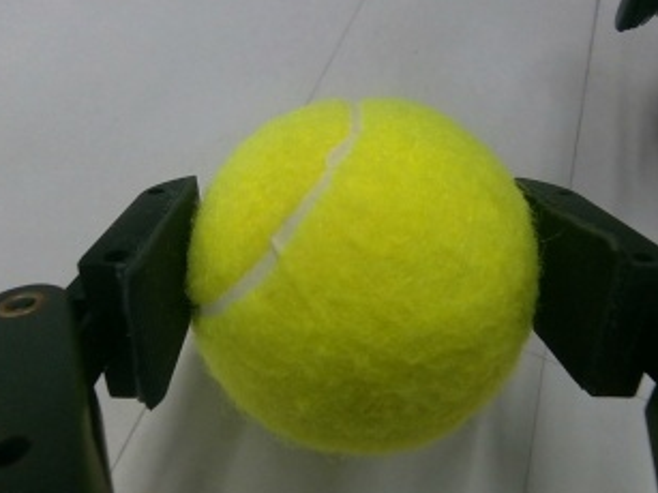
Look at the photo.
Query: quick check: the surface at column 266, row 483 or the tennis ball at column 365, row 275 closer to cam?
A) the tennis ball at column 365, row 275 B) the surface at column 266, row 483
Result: A) the tennis ball at column 365, row 275
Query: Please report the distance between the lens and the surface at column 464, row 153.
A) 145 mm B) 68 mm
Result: B) 68 mm
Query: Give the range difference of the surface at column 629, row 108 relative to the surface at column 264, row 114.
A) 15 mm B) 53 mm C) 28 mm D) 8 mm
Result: C) 28 mm
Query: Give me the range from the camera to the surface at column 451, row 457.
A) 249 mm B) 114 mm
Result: B) 114 mm
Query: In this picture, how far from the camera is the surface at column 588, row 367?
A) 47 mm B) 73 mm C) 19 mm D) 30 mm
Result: B) 73 mm
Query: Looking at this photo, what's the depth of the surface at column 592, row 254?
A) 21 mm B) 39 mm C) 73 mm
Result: C) 73 mm
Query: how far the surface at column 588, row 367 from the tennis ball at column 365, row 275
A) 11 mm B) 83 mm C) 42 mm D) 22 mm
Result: C) 42 mm
